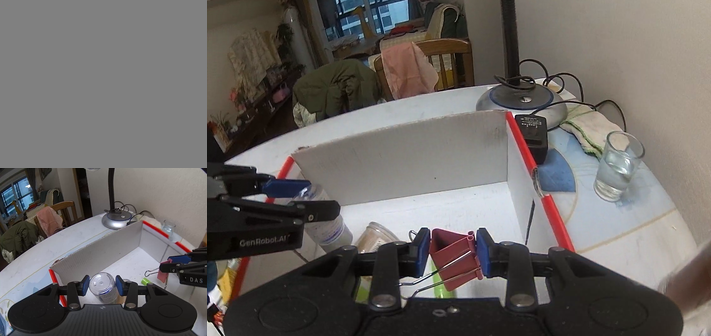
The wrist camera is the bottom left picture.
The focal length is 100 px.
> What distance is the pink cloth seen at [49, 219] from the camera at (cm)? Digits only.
82.5
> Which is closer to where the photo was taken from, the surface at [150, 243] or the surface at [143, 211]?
surface at [150, 243]
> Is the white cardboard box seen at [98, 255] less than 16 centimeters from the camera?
no
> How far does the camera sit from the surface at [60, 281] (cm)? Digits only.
17.3
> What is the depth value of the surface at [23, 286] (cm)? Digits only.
25.9
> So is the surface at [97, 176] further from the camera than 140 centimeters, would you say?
no
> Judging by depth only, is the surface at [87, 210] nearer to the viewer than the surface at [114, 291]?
no
